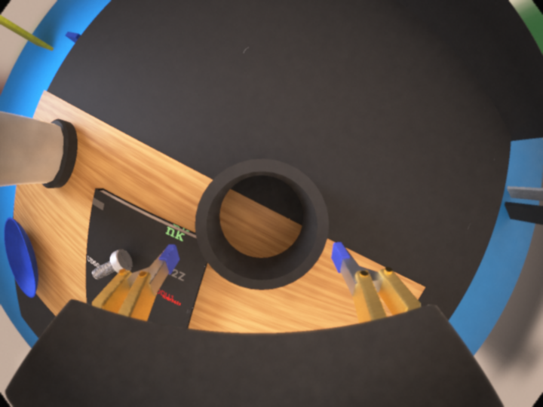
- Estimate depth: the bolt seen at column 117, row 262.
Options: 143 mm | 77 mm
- 143 mm
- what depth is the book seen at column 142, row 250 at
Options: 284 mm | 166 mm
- 166 mm
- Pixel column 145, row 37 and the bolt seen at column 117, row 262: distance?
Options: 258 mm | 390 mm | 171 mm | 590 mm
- 258 mm
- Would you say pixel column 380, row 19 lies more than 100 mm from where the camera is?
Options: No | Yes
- Yes
